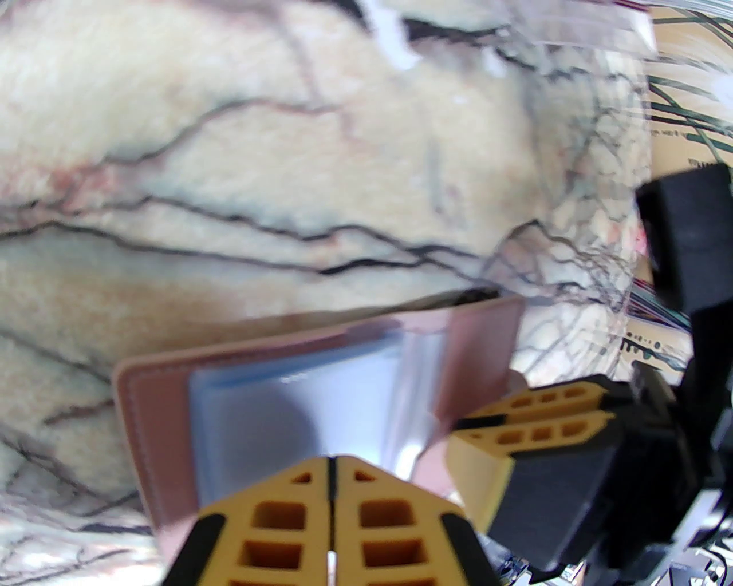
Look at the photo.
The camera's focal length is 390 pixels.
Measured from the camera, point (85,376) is 6.7 centimeters away.
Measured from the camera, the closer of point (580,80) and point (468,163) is point (468,163).
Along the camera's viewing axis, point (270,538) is 5.5 centimeters out.
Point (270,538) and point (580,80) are 26.9 centimeters apart.
